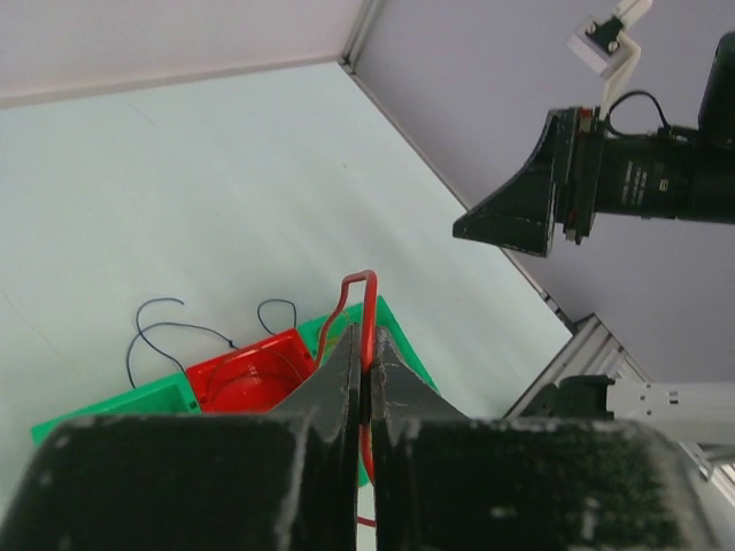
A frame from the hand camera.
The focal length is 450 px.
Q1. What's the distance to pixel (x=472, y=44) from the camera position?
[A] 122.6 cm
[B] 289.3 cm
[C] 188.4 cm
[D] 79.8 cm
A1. D

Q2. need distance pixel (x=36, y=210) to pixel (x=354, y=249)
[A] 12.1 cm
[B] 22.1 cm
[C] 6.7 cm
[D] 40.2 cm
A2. D

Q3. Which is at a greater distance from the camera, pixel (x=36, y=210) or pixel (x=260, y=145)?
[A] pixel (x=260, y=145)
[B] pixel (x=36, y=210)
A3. A

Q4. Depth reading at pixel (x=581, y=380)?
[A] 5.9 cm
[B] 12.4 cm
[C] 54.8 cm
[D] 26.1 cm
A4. C

